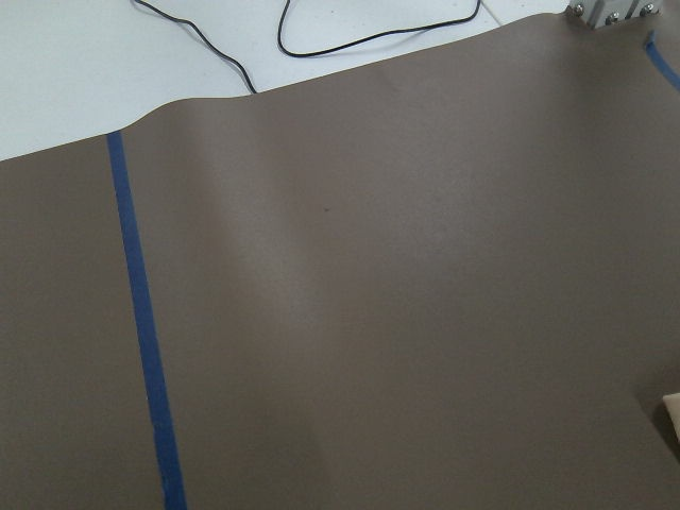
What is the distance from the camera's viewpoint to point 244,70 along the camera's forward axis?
1.754 ft

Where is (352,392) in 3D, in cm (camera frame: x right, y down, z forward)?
(0.6, 6.9, 25.5)

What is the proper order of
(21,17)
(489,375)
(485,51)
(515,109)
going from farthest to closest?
(21,17), (485,51), (515,109), (489,375)

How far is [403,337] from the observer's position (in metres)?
0.268

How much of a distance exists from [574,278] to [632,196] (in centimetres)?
7.7

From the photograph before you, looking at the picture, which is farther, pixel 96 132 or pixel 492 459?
pixel 96 132

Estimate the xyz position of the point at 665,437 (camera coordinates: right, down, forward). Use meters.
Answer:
(0.159, 0.088, 0.240)

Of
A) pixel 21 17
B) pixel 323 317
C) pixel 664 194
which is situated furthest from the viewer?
pixel 21 17

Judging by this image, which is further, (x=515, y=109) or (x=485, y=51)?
(x=485, y=51)

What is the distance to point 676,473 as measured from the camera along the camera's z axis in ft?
0.759

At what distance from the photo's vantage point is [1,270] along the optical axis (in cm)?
29.6

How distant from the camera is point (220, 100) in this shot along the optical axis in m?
0.361

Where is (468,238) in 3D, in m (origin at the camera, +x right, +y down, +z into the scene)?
(0.077, -0.012, 0.299)

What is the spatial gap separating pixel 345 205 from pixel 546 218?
12.4 centimetres

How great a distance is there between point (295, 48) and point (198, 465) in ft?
1.512

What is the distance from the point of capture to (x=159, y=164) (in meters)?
0.334

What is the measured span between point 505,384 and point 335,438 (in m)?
0.091

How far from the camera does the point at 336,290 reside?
0.933 ft

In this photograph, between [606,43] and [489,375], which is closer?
[489,375]

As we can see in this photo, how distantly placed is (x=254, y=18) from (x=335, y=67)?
0.128m

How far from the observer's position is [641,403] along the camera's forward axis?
24.8cm

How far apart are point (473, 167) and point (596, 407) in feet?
0.531

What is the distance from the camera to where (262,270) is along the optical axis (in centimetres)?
29.2
